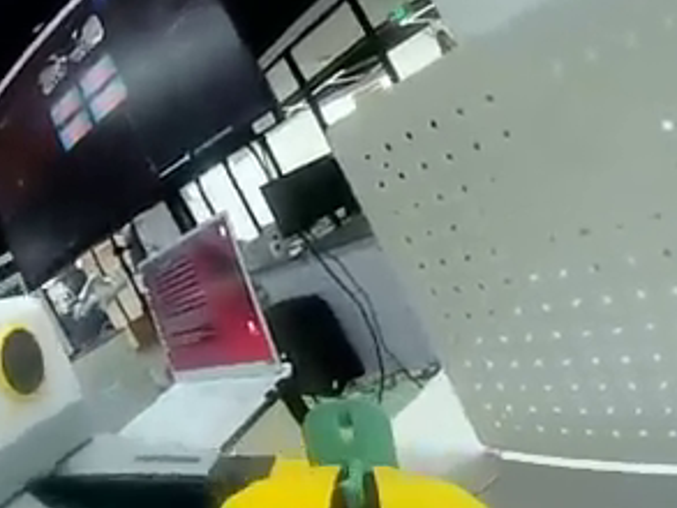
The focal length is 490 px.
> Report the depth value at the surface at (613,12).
Around 210 millimetres.
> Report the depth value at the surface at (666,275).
Around 257 millimetres.
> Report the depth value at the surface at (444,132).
Around 333 millimetres.
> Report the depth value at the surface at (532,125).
Around 282 millimetres.
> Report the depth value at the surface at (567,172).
Around 280 millimetres.
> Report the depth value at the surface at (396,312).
Around 2582 millimetres.
